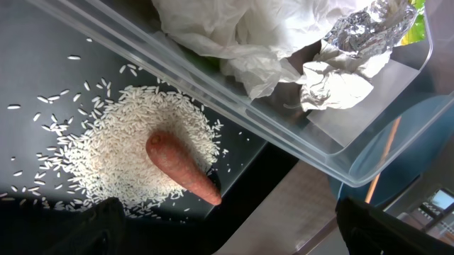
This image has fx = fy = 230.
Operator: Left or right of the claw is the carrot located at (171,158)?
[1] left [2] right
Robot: [1]
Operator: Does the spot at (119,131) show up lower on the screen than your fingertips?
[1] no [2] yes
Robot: [1]
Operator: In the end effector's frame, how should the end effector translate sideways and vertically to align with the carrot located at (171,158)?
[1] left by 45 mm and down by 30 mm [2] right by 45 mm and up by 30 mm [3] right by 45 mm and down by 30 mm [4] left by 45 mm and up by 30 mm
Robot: [1]
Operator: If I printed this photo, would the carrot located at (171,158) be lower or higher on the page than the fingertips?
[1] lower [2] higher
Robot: [2]
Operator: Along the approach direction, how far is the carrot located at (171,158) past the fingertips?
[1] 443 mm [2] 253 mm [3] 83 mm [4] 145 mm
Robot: [3]
